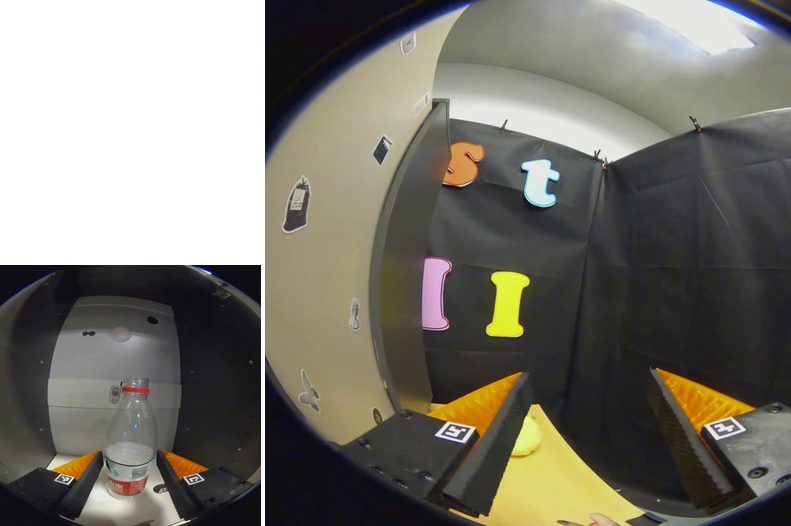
Can you estimate how far pixel x=620, y=386 is from the opened cabinet door at x=407, y=277? About 85.5 cm
I need to know which of pixel x=460, y=176 and the opened cabinet door at x=407, y=277 is farther from the camera. Pixel x=460, y=176
Report the depth value at pixel x=587, y=379. About 96.8 cm
Is it more than 50 cm from the camera to pixel x=625, y=284? Yes
Which is at a greater distance from the camera, pixel x=533, y=200 or pixel x=427, y=297? Pixel x=533, y=200
Estimate the distance from the camera to pixel x=620, y=386. About 75.5 cm
Need depth of pixel x=600, y=235 from the camera. About 104.9 cm
